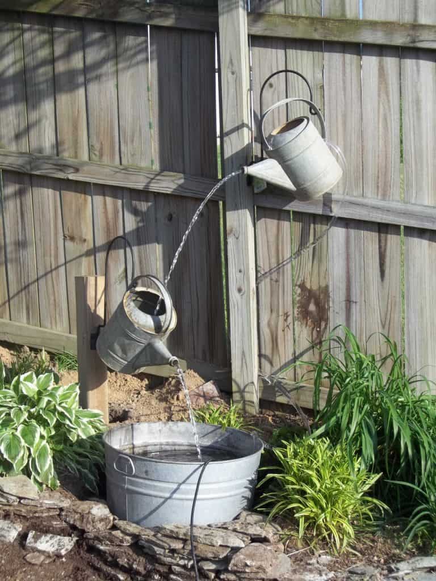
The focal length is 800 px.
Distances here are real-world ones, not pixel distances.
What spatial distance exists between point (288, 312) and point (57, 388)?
1264 millimetres

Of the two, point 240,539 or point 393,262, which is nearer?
point 240,539

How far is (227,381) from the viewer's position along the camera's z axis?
446 centimetres

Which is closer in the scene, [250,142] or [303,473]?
[303,473]

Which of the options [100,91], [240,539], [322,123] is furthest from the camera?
[100,91]

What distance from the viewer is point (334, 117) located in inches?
155

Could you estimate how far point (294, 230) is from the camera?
4148mm

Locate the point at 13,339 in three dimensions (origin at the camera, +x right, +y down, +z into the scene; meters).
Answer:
(-1.34, 0.32, 5.26)

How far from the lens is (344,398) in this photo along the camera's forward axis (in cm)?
351

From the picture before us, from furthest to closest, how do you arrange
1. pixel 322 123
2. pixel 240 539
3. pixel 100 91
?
pixel 100 91 > pixel 322 123 > pixel 240 539

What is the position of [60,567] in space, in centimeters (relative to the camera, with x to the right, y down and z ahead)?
(-62, 110, 318)

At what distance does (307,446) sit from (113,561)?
0.93 metres

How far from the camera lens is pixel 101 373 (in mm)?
4086

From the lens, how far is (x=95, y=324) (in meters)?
4.04

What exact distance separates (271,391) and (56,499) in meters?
1.35

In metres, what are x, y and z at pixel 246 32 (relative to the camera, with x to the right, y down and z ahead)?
(0.14, -1.31, 4.05)

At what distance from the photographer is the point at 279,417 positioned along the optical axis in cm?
424

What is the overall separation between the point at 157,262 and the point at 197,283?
279 mm

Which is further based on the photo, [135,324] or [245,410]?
[245,410]

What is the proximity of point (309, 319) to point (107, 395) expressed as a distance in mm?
1120

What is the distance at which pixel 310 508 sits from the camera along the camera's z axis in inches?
125

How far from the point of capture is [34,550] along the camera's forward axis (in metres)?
3.25

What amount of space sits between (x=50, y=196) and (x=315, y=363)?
2041 millimetres
